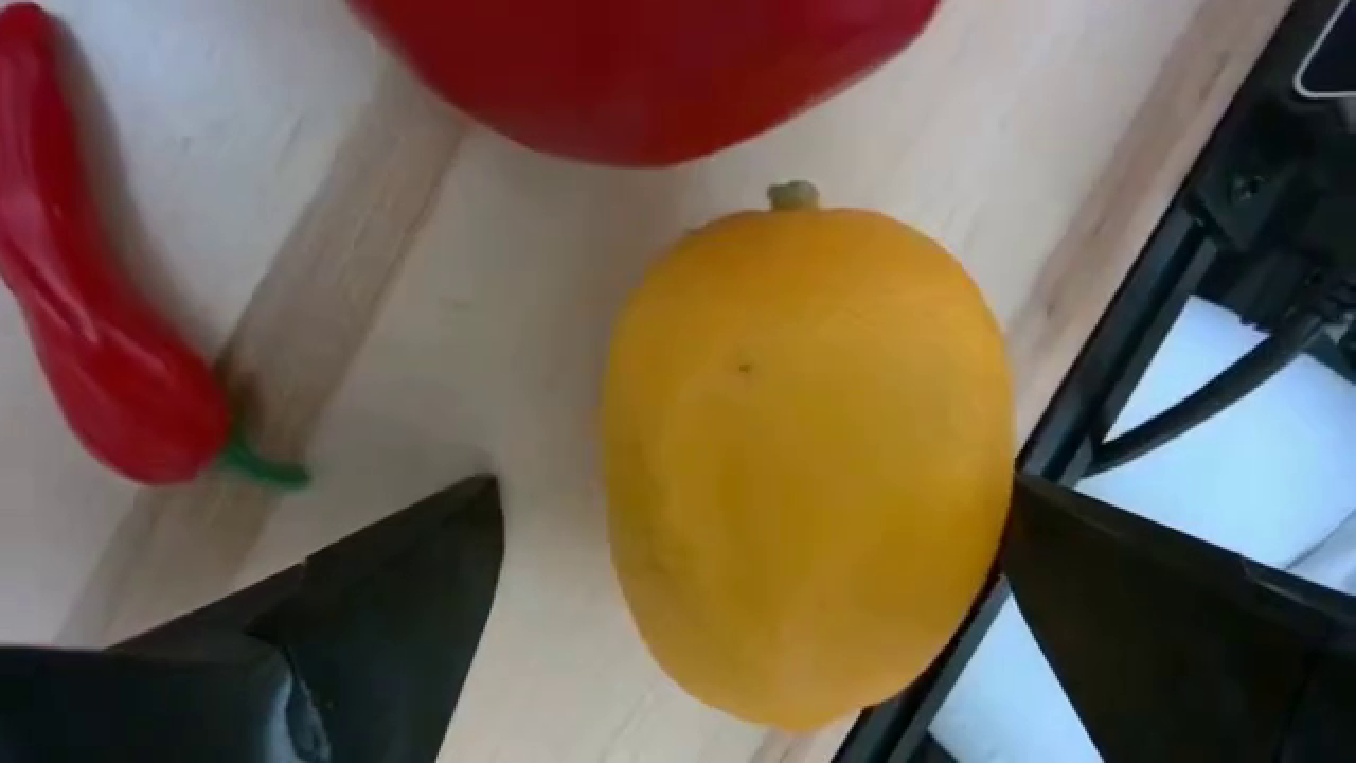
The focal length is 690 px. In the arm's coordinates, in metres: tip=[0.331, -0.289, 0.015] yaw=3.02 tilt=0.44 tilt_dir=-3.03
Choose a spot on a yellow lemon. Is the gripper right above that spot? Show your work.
Yellow lemon: at (806, 454)
Going straight down, the gripper lands at: (748, 508)
Gap right in the picture ≈ -0.011 m (measured in the arm's xy plane; from this camera angle, the point appears right of the landing spot)
Gap up in the picture ≈ 0.021 m
Picture right, in the arm's axes = (cos(yaw), sin(yaw)) = (cos(3.02), sin(3.02)) = (-0.993, 0.121)
Picture up, in the arm's axes = (-sin(yaw), cos(yaw)) = (-0.121, -0.993)
Move = gap right × picture right + gap up × picture up = -0.011 × (-0.993, 0.121) + 0.021 × (-0.121, -0.993) = (0.008, -0.022) m
Target = tip + move = (0.331, -0.289) + (0.008, -0.022) = (0.339, -0.311) m
Distance to move = √(0.008² + (-0.022)²) = 0.023 m
Lined up (within 0.02 m)? 0.023 ≥ 0.02, so no
